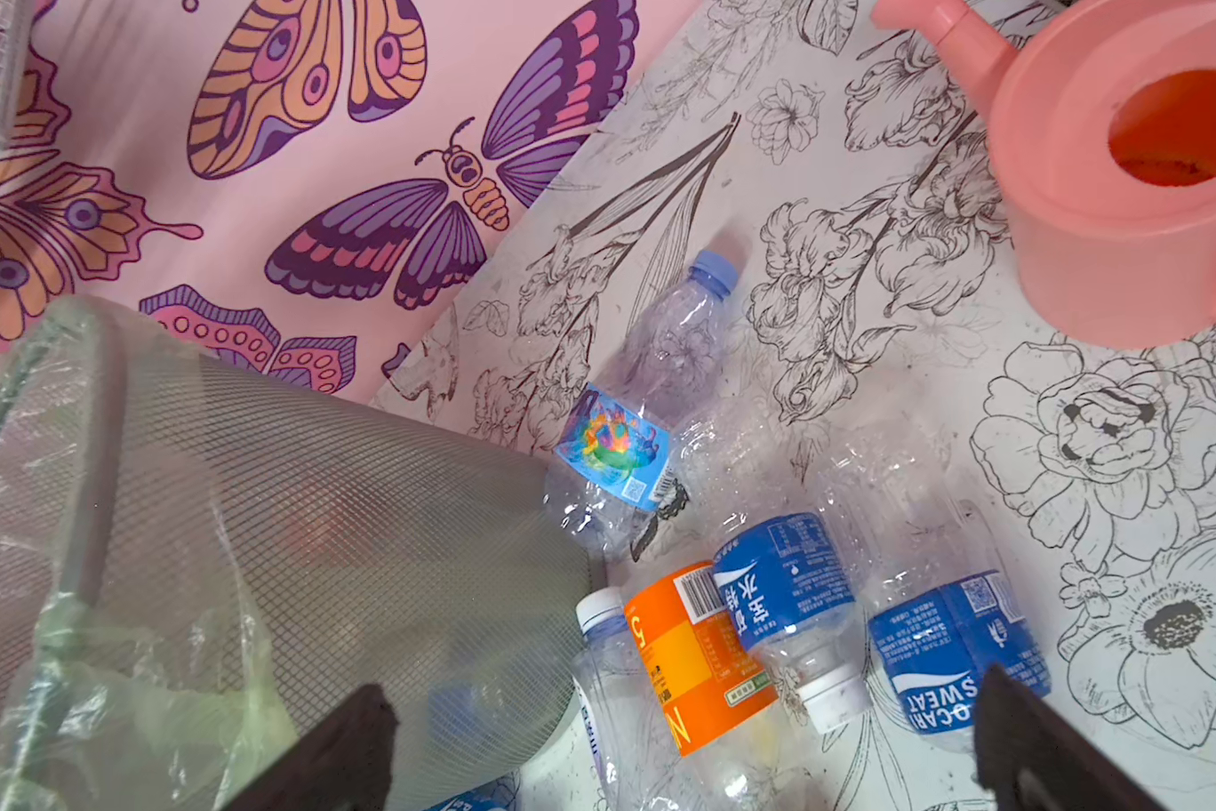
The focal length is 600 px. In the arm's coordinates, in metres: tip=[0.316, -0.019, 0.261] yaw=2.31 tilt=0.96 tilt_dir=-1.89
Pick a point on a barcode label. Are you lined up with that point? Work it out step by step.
Barcode label: pixel (695, 587)
Going straight down, the gripper lands at: (957, 653)
Error right in the picture ≈ -0.133 m
Error up in the picture ≈ 0.025 m
Picture right, in the arm's axes = (cos(yaw), sin(yaw)) = (cos(2.31), sin(2.31)) = (-0.674, 0.739)
Picture up, in the arm's axes = (-sin(yaw), cos(yaw)) = (-0.739, -0.674)
Move = error right × picture right + error up × picture up = -0.133 × (-0.674, 0.739) + 0.025 × (-0.739, -0.674) = (0.071, -0.115) m
Target = tip + move = (0.316, -0.019) + (0.071, -0.115) = (0.387, -0.134) m
Distance to move = √(0.071² + (-0.115)²) = 0.135 m
Lined up (within 0.02 m)? 0.135 ≥ 0.02, so no
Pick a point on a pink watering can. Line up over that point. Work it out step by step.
Pink watering can: pixel (1164, 109)
Going straight down, the gripper lands at: (957, 653)
Error right in the picture ≈ 0.099 m
Error up in the picture ≈ 0.168 m
Picture right, in the arm's axes = (cos(yaw), sin(yaw)) = (cos(2.31), sin(2.31)) = (-0.674, 0.739)
Picture up, in the arm's axes = (-sin(yaw), cos(yaw)) = (-0.739, -0.674)
Move = error right × picture right + error up × picture up = 0.099 × (-0.674, 0.739) + 0.168 × (-0.739, -0.674) = (-0.191, -0.040) m
Target = tip + move = (0.316, -0.019) + (-0.191, -0.040) = (0.125, -0.059) m
Distance to move = √((-0.191)² + (-0.040)²) = 0.195 m
Lined up to begin with (within 0.02 m)? 0.195 ≥ 0.02, so no
